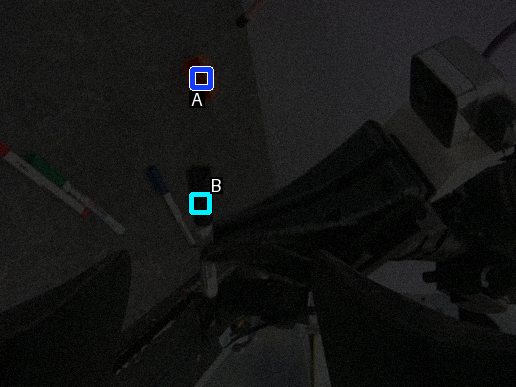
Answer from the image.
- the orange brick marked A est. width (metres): 0.05
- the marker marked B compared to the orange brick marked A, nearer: marker
